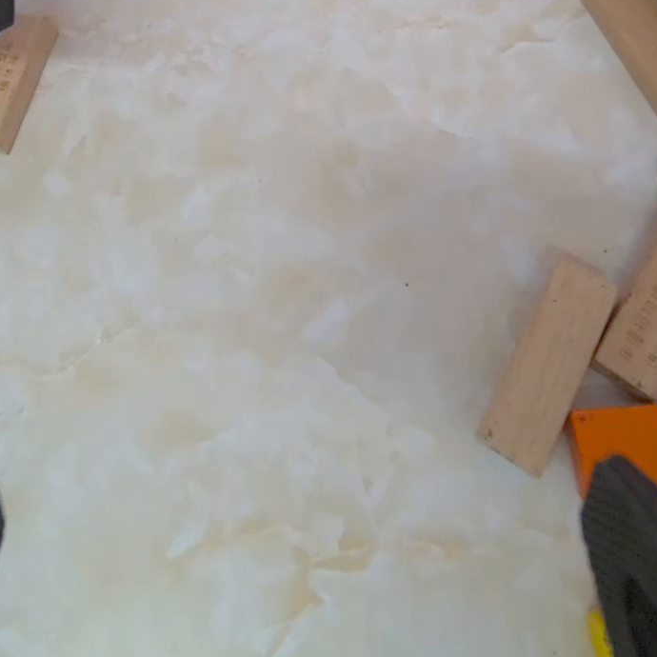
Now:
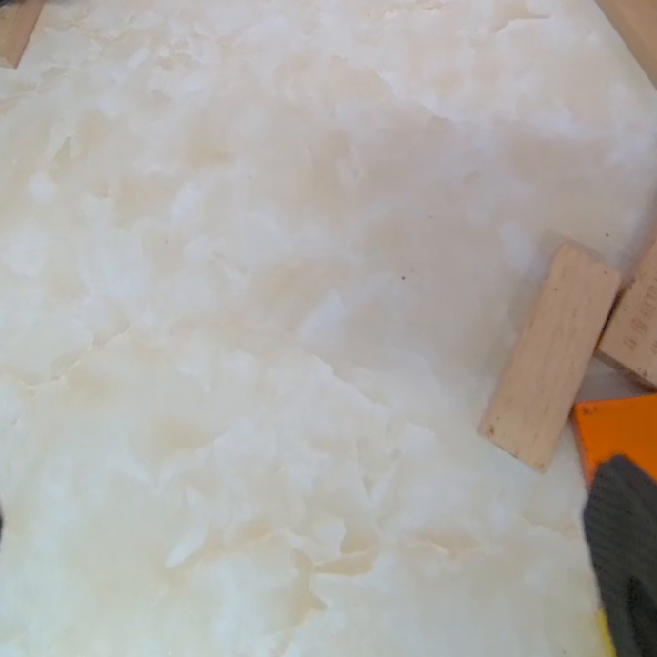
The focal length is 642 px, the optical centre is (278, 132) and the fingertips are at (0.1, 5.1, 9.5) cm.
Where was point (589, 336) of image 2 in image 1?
[586, 347]
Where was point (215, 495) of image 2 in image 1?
[217, 489]
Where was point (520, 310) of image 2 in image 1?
[519, 320]
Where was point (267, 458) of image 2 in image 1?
[269, 455]
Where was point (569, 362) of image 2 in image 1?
[566, 371]
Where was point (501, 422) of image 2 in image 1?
[499, 427]
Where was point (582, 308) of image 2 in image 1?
[579, 319]
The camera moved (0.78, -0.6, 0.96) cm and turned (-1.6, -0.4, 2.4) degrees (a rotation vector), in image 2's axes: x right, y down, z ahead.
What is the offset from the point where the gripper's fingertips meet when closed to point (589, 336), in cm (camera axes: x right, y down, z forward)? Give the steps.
In image 1: (586, 347)
Lens distortion: small, but non-square pixels can throw off triangulation
Depth ≈ 24.0 cm
Right of the camera ≈ 11.7 cm
Down from the camera ≈ 7.1 cm
Offset = (right, down, depth) - fingertips = (11.7, 7.1, 24.0) - (0.1, 5.1, 9.5) = (11.6, 2.0, 14.5) cm
Between the fingers? no
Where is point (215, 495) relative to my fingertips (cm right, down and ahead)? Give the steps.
In image 1: (217, 489)
Lens distortion: small
Without the rotation = (217, 489) rotated by (1.6, 0.4, -2.4) degrees = (237, 468)
Shift in y = 468 - 495 = -27 px
Pixels from centre = 468 - 132 = 336 px
Depth = (focal length × move down - pixels from centre × move ahead) / shift = (642 × (-0.6) - 336 × 0.96) / (-27) = (-385.2 - 322.56) / (-27) = -707.76 / (-27) = 26.2 cm
Right of the camera ≈ -2.6 cm
Down from the camera ≈ 13.8 cm
Offset = (right, down, depth) - fingertips = (-2.6, 13.8, 26.2) - (0.1, 5.1, 9.5) = (-2.7, 8.7, 16.7) cm
Between the fingers? no
